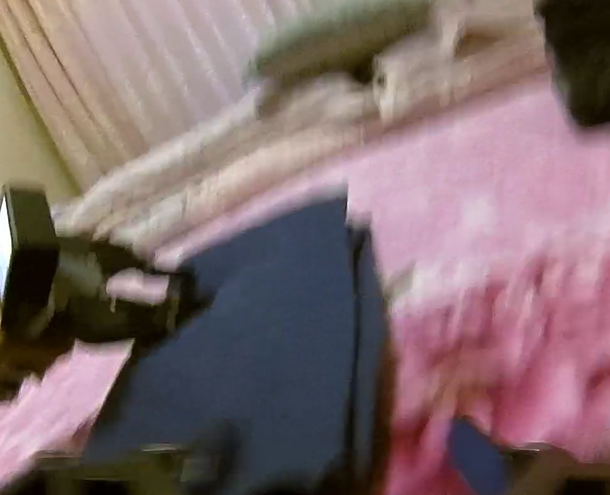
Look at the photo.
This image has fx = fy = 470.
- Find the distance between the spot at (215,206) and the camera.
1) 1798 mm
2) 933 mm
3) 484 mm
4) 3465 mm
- 2
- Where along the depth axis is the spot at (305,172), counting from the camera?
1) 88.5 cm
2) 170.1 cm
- 1
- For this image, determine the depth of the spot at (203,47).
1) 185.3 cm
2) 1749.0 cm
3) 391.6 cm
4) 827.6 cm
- 1
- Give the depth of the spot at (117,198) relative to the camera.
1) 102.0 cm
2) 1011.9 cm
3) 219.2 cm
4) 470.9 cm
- 1
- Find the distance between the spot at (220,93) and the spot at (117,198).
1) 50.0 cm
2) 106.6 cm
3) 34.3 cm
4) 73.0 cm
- 2
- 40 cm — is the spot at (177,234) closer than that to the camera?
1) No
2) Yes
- 1
